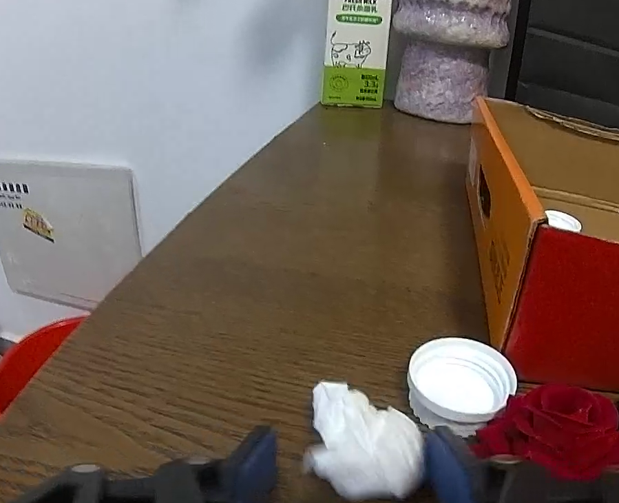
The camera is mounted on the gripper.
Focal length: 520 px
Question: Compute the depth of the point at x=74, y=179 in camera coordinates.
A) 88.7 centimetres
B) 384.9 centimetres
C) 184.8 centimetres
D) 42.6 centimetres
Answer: A

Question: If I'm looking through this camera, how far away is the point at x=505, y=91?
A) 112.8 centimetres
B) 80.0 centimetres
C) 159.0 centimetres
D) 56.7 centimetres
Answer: D

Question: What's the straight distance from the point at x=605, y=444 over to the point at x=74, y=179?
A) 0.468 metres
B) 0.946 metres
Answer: B

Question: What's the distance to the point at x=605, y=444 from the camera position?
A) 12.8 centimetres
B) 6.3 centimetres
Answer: A

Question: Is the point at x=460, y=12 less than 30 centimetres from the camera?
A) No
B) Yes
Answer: A

